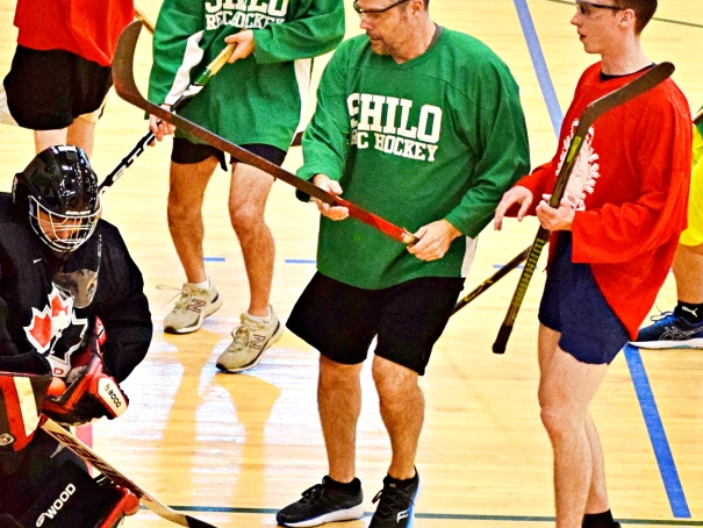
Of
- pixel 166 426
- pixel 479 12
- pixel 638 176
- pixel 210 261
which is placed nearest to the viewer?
pixel 638 176

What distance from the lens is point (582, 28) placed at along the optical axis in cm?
965

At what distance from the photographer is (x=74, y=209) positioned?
31.6 ft

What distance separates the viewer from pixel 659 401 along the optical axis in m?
12.6

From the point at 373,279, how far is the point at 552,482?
135 cm

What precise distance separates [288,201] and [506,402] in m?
3.02

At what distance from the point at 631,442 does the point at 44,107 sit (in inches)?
111

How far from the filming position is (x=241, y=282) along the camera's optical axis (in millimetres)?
14050

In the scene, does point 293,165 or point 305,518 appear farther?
point 293,165

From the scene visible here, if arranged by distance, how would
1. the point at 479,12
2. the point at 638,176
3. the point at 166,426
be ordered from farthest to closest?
the point at 479,12, the point at 166,426, the point at 638,176

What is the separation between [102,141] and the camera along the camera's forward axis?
15.8 meters

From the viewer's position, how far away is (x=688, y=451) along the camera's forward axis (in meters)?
12.0

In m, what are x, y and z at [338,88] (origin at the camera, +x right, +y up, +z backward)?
(-0.04, 0.56, -10.42)

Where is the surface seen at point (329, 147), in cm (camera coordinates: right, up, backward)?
(-7, 37, -1038)

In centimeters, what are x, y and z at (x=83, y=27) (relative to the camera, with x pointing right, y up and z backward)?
(-105, 93, -1285)

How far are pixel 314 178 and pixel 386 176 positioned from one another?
0.33m

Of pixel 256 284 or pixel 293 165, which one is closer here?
pixel 256 284

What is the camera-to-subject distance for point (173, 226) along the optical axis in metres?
13.2

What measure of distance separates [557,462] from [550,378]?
0.28 meters

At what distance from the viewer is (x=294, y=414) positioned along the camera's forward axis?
12307mm

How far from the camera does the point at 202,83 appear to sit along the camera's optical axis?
40.7 feet

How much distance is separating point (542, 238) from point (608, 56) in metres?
0.69

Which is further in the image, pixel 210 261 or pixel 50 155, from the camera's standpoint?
pixel 210 261
